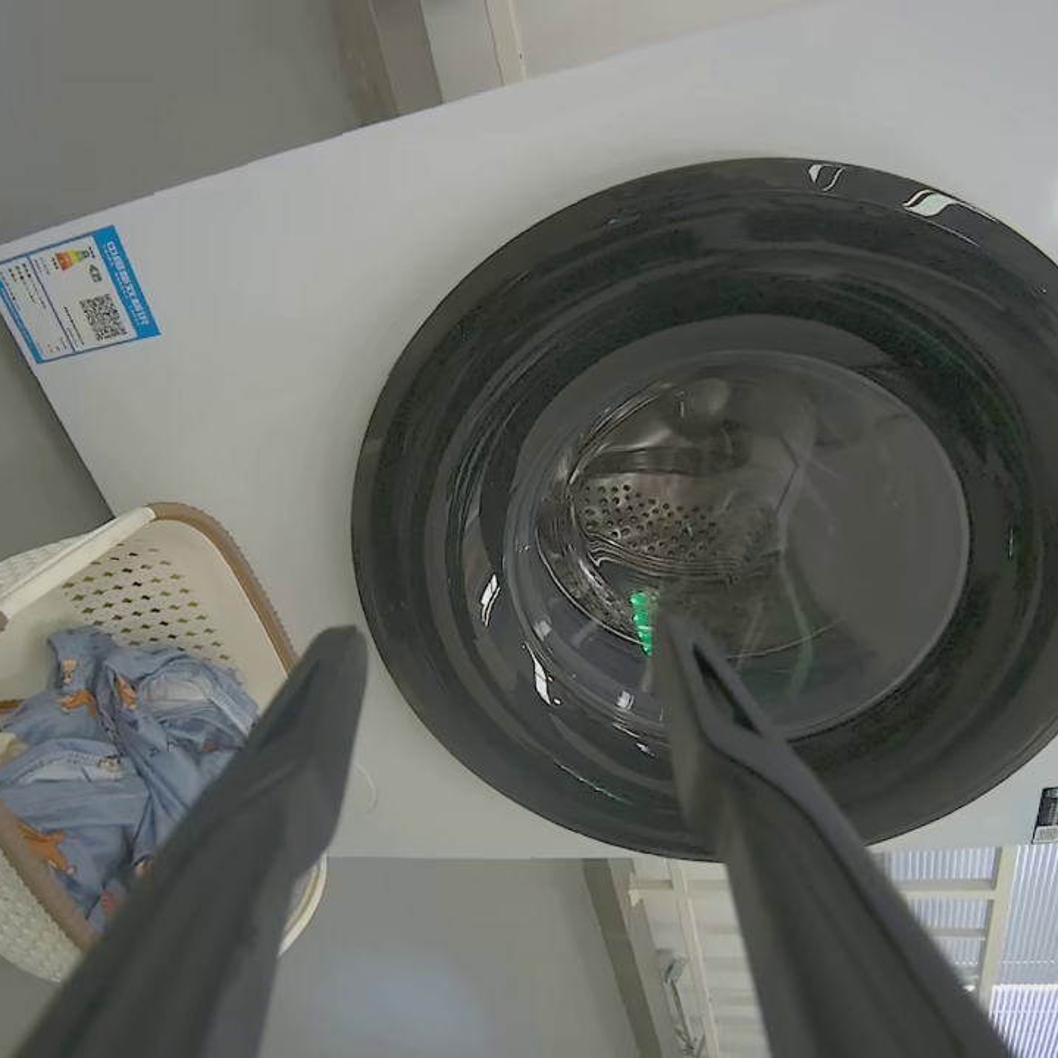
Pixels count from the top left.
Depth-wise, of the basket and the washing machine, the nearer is the washing machine.
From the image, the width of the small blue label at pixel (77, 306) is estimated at 65 mm.
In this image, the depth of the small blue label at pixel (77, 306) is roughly 437 mm.
